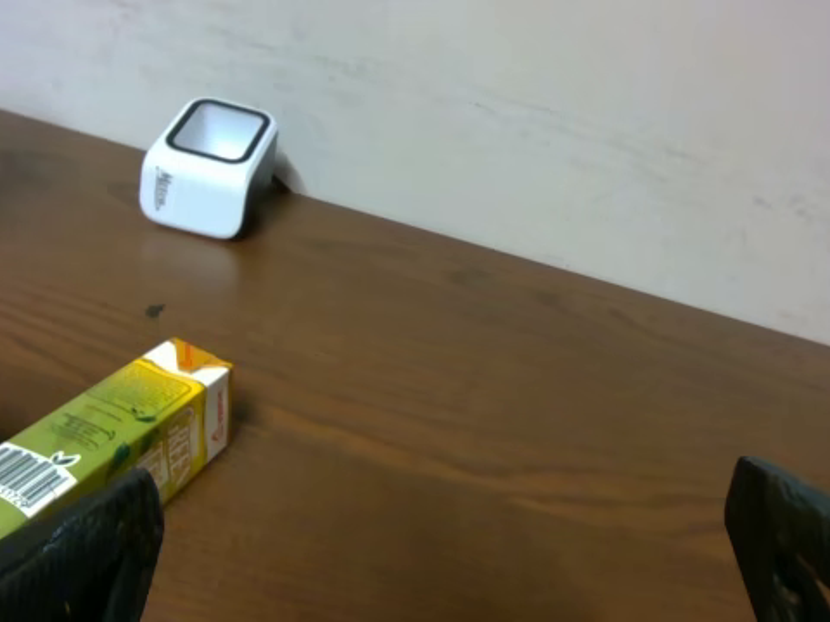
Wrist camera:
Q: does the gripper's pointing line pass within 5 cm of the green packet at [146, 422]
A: No
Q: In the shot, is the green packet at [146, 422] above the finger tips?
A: Yes
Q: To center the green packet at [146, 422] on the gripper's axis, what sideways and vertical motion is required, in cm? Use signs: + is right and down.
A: [-11.9, 6.6]
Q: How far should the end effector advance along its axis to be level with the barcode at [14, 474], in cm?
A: 7.9
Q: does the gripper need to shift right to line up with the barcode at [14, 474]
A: No
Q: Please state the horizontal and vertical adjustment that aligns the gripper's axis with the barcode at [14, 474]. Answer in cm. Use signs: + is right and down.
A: [-14.6, 6.2]
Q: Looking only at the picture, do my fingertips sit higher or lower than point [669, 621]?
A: Higher
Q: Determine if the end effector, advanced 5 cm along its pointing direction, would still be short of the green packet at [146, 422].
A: Yes
